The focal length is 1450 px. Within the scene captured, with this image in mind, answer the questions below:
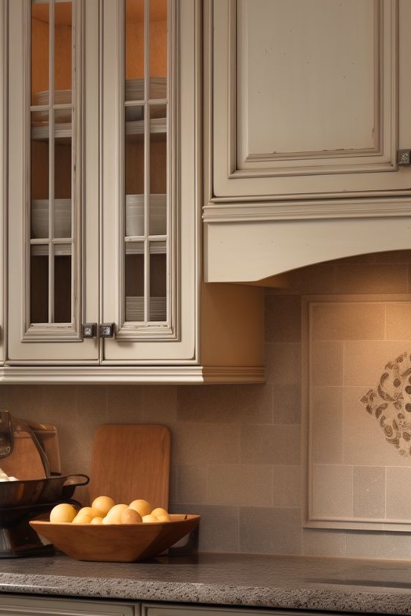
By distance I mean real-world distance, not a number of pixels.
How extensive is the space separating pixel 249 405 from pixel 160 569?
55 cm

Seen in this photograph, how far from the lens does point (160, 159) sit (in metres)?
3.48

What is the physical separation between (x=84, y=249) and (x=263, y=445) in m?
0.66

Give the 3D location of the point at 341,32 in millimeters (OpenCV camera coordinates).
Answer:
(299, -603, 3234)

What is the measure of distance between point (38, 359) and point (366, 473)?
844mm

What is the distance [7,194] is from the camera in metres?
3.61

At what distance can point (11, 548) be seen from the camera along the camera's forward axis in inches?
137

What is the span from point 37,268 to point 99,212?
217mm

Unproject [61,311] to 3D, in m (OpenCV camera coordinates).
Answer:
(-0.35, 0.01, 3.55)

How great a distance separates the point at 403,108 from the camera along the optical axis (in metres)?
3.16

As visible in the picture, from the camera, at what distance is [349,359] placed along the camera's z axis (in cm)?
355

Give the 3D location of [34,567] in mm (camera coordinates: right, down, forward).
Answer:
(-395, 597, 3333)

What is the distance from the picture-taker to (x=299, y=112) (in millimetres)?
3263

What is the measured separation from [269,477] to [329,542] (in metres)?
0.22

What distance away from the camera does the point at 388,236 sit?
10.4ft

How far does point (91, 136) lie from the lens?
3.53 metres

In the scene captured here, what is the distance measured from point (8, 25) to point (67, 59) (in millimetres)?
181

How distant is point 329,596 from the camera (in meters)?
2.90
